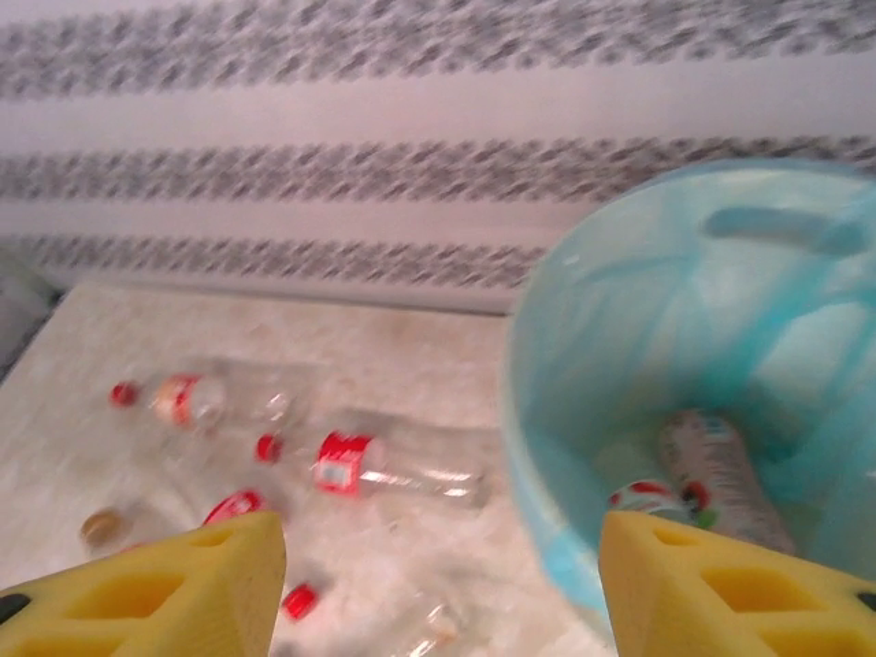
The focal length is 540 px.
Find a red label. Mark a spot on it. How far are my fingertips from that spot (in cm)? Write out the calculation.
Where the fingertips would meet: pixel (441, 537), depth ≈ 9.3 cm
Red label: pixel (342, 452), depth ≈ 52.2 cm
Forward = object depth − fingertip depth = 52.2 − 9.3 = 42.9 cm
Right of the fingertips ≈ -9.3 cm
Down from the fingertips ≈ 7.9 cm
Distance = √(forward² + right² + down²) = √(42.9² + (-9.3)² + 7.9²) = 44.6 cm
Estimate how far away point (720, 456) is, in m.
0.442
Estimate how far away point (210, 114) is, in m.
0.506
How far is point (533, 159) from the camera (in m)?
0.474
